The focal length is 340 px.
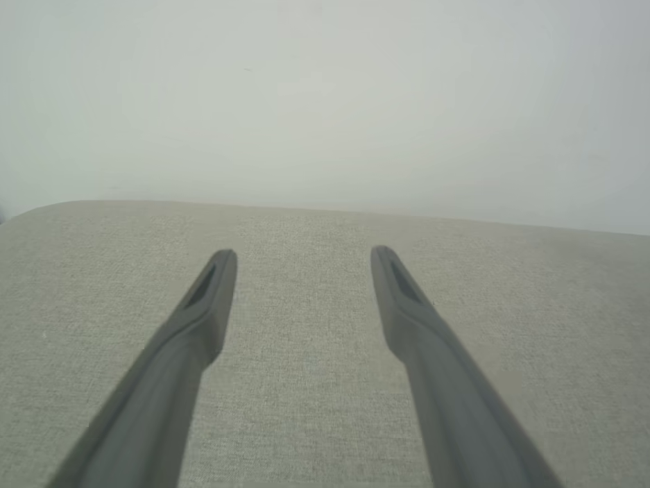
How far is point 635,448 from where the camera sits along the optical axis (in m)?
0.220

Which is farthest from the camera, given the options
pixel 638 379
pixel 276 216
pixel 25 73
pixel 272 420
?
pixel 25 73

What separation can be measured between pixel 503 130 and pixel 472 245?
0.307 meters

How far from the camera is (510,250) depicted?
1.375ft

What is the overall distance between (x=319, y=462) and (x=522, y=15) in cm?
65.2

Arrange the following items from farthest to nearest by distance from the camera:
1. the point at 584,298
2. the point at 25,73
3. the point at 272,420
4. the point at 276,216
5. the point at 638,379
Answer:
1. the point at 25,73
2. the point at 276,216
3. the point at 584,298
4. the point at 638,379
5. the point at 272,420

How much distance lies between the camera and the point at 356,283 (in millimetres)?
336

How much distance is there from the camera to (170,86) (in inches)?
22.06

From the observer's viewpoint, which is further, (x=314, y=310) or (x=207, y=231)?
(x=207, y=231)

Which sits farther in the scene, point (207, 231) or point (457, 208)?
point (457, 208)

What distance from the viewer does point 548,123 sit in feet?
1.972

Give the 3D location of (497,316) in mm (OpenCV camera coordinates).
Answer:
(156, 66, 311)

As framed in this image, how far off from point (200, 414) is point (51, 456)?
8.4cm

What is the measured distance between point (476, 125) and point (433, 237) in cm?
29.4

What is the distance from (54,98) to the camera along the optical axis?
0.570m

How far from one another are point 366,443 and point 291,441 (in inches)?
1.81

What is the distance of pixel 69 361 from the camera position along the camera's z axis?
0.242 meters

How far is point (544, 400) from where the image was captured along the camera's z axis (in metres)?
0.244

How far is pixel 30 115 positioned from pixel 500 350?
0.813 meters

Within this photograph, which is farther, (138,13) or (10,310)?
(138,13)

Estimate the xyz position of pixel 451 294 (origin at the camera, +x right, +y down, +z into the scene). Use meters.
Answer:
(0.122, 0.048, 0.332)

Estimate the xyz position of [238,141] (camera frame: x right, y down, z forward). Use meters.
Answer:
(-0.157, -0.188, 0.611)

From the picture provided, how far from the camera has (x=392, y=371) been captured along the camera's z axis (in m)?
0.255
